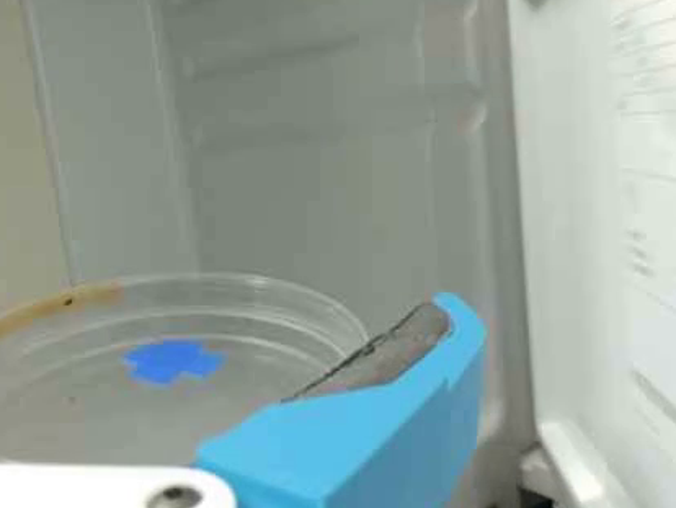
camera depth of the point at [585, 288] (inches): 9
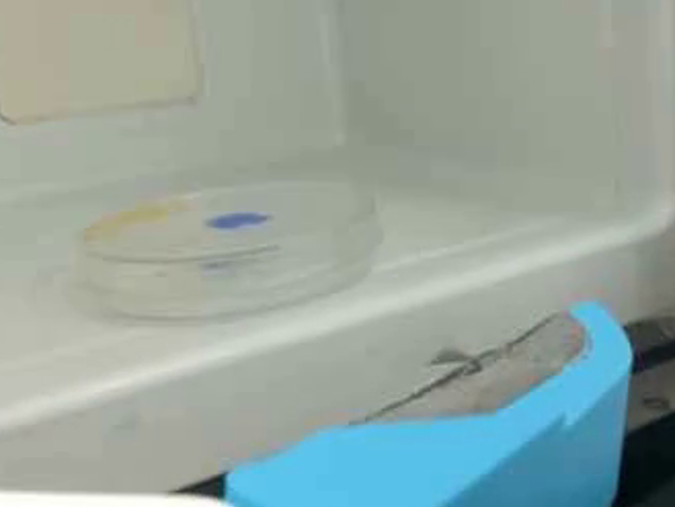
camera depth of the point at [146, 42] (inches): 19
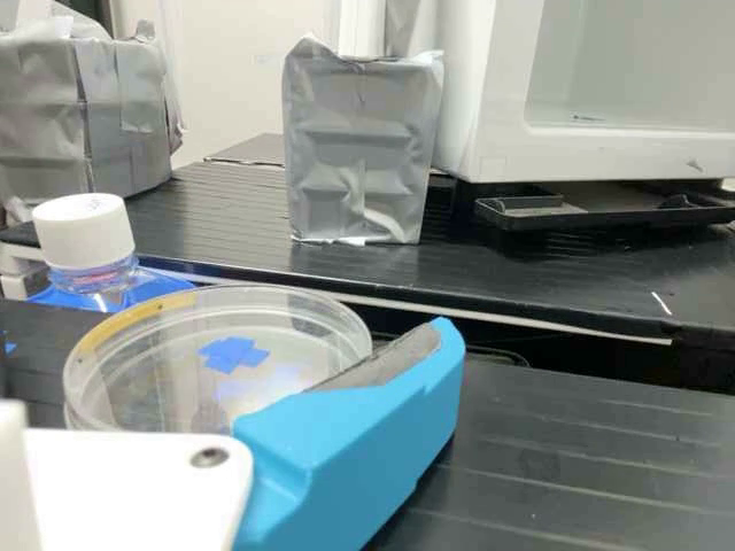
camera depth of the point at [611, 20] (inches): 22
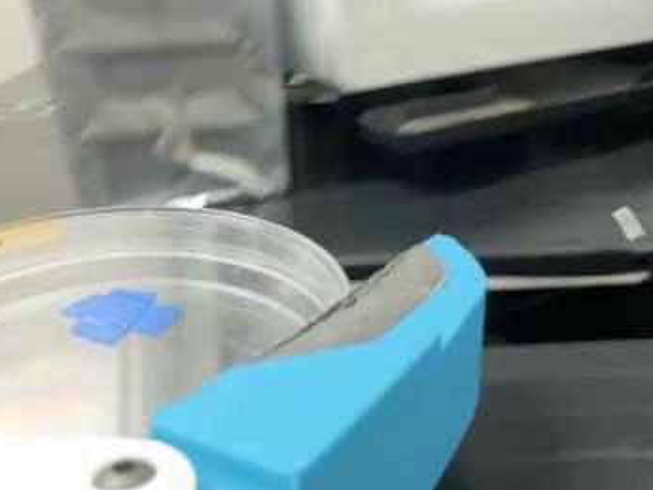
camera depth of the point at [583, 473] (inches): 7
